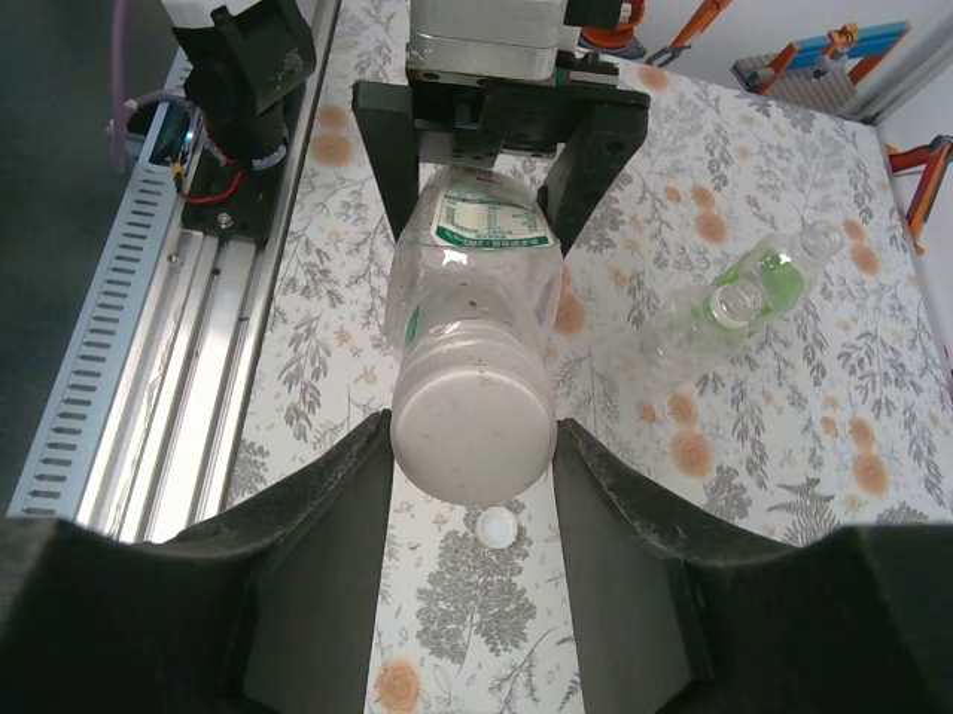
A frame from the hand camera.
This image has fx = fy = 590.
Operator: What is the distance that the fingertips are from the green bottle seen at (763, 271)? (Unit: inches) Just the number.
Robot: 16.3
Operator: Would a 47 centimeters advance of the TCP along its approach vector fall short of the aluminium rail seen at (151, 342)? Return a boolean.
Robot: false
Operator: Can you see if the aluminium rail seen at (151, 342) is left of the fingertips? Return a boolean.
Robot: true
